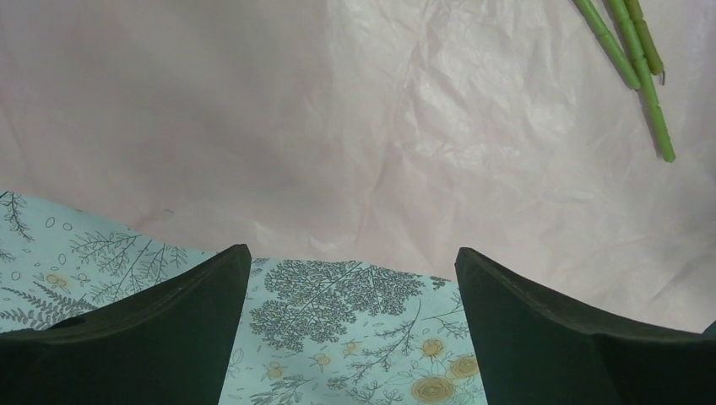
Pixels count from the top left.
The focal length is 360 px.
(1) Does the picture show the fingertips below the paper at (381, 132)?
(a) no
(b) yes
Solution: b
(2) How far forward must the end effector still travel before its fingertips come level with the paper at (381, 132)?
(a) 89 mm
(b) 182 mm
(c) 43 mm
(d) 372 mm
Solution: a
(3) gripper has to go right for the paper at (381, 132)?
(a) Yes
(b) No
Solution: a
